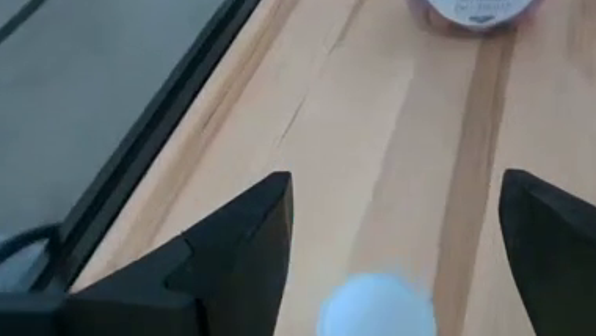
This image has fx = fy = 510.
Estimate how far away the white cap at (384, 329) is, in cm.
11.2
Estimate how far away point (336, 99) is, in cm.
23.8
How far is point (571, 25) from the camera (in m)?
0.251
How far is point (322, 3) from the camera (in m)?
0.285
